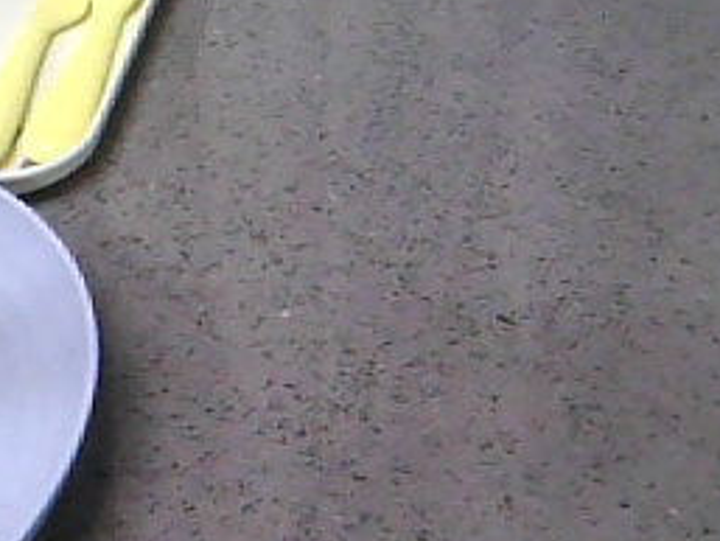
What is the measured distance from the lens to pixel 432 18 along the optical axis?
0.56m

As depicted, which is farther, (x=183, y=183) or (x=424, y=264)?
(x=183, y=183)

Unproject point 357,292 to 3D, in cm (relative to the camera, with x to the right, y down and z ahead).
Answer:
(-0.1, 0.7, 43.5)

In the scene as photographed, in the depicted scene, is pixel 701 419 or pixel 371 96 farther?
pixel 371 96

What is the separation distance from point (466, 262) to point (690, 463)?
98 millimetres

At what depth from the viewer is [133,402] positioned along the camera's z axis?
39.8cm

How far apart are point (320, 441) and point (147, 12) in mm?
220

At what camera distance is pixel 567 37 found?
550mm

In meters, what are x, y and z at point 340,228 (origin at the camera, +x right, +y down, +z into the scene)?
(-0.007, -0.014, 0.459)

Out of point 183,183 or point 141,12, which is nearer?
point 183,183

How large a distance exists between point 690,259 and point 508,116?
0.306 ft

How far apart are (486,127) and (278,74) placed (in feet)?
0.27

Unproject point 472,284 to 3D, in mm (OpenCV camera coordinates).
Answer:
(35, 4, 440)

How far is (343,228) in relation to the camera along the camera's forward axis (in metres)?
0.46

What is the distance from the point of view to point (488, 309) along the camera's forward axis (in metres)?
0.43

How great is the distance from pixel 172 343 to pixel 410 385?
0.07 meters

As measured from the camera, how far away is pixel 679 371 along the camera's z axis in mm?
414

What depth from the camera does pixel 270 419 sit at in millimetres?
395

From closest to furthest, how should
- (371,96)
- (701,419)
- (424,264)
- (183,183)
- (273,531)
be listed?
(273,531), (701,419), (424,264), (183,183), (371,96)

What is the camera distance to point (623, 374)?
412 millimetres

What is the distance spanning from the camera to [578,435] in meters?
0.39

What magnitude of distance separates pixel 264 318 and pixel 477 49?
17.4cm

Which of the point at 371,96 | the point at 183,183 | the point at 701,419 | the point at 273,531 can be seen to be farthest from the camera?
the point at 371,96
